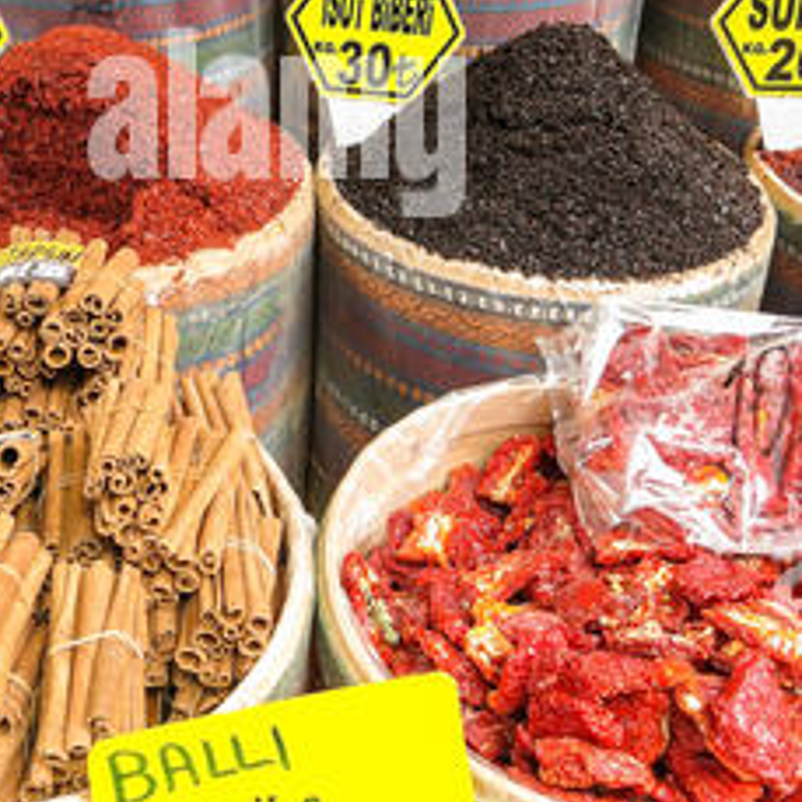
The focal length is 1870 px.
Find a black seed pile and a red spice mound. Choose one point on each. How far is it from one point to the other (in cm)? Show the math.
Black seed pile: at (572, 169), depth ~ 182.2 cm
Red spice mound: at (54, 159), depth ~ 181.7 cm
Gap across the image ~ 50.5 cm
Depth gap = 182.2 - 181.7 = 0.5 cm
Straight-line distance = sqrt(gap across the image**2 + depth gap**2) = sqrt(50.5**2 + 0.5**2) = 50.5 cm
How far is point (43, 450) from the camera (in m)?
1.497
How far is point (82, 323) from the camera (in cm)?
149.5
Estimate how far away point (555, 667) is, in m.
1.447
